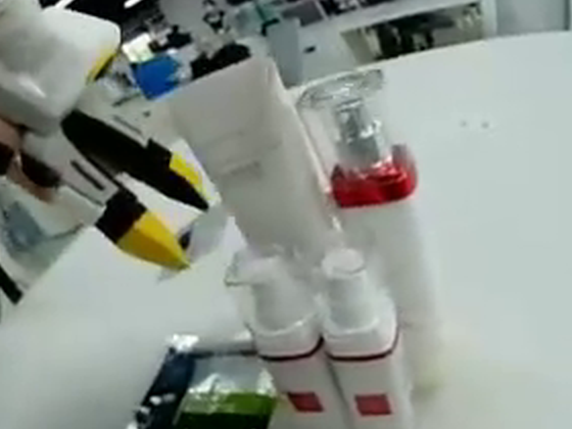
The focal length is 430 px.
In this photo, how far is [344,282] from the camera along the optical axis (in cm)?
15.5

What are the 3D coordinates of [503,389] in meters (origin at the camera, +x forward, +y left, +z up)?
(0.209, -0.129, -0.085)

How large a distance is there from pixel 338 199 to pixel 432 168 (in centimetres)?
31.1

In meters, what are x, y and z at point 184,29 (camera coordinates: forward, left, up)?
(5.020, 1.088, 2.367)

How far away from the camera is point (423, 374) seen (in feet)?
0.739

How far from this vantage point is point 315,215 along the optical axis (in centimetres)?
20.8

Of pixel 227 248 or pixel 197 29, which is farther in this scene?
pixel 197 29

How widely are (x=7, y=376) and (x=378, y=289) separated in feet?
1.521

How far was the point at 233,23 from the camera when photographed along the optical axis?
196.42 inches

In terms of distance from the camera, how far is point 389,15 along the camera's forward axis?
2397mm

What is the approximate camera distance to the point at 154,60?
269.1 cm

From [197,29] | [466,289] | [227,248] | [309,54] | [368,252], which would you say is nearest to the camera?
[368,252]

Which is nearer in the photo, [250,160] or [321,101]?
[321,101]

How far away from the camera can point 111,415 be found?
29.4 centimetres

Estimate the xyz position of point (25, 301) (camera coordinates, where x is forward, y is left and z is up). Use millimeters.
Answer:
(594, 414, -128)

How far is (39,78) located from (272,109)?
5.21 inches

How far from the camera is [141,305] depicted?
0.436 metres

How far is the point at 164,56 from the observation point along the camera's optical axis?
271.2cm

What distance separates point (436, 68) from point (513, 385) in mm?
770

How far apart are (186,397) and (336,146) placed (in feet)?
0.676

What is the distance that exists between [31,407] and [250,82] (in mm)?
368

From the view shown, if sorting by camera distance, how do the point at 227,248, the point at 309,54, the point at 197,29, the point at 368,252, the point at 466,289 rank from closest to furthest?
the point at 368,252 < the point at 466,289 < the point at 227,248 < the point at 309,54 < the point at 197,29

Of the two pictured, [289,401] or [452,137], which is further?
[452,137]
